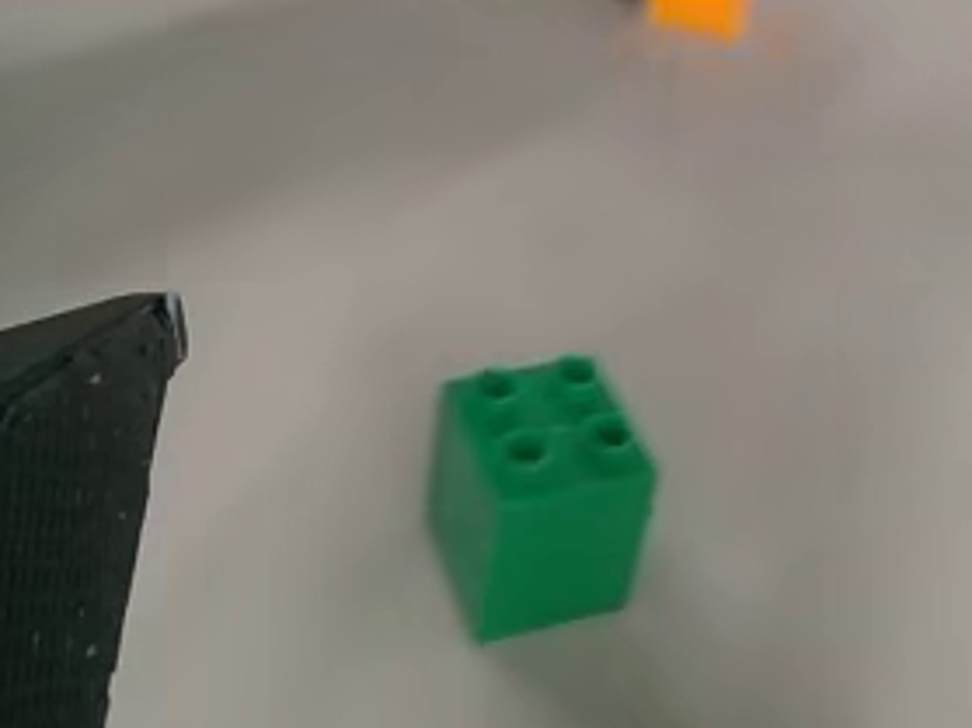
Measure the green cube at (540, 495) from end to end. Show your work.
Actual size: about 4.9 cm
Edge pixels: (509, 367), (572, 621)
Apparent size = sqrt((572 - 509)^2 + (621 - 367)^2) = 262 px
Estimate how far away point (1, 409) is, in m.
0.075
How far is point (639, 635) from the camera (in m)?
0.254
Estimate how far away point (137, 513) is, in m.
0.096
